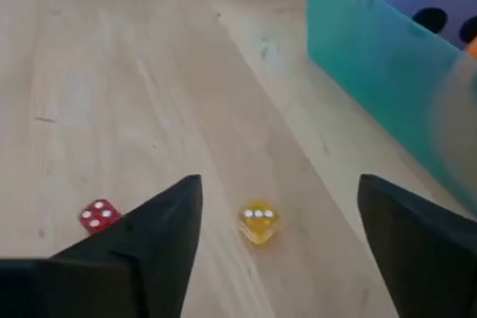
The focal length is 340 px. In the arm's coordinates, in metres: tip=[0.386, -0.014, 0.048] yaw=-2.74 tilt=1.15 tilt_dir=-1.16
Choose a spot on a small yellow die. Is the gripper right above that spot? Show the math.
Small yellow die: at (257, 216)
Going straight down, the gripper lands at: (274, 260)
Gap right in the picture ≈ -0.006 m
Gap up in the picture ≈ 0.021 m
Picture right, in the arm's axes = (cos(yaw), sin(yaw)) = (cos(-2.74), sin(-2.74)) = (-0.920, -0.391)
Picture up, in the arm's axes = (-sin(yaw), cos(yaw)) = (0.391, -0.920)
Move = gap right · picture right + gap up · picture up = -0.006 · (-0.920, -0.391) + 0.021 · (0.391, -0.920) = (0.014, -0.017) m
Goal = tip + move = (0.386, -0.014) + (0.014, -0.017) = (0.400, -0.031) m
Length of the move = √(0.014² + (-0.017)²) = 0.022 m
Lined up (within 0.02 m)? 0.022 ≥ 0.02, so no
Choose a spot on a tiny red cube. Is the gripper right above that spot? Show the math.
Tiny red cube: at (99, 214)
Going straight down, the gripper lands at: (274, 260)
Gap right in the picture ≈ -0.081 m
Gap up in the picture ≈ 0.020 m
Picture right, in the arm's axes = (cos(yaw), sin(yaw)) = (cos(-2.74), sin(-2.74)) = (-0.920, -0.391)
Picture up, in the arm's axes = (-sin(yaw), cos(yaw)) = (0.391, -0.920)
Move = gap right · picture right + gap up · picture up = -0.081 · (-0.920, -0.391) + 0.020 · (0.391, -0.920) = (0.082, 0.013) m
Goal = tip + move = (0.386, -0.014) + (0.082, 0.013) = (0.468, -0.001) m
Length of the move = √(0.082² + 0.013²) = 0.083 m
Lined up (within 0.02 m)? 0.083 ≥ 0.02, so no
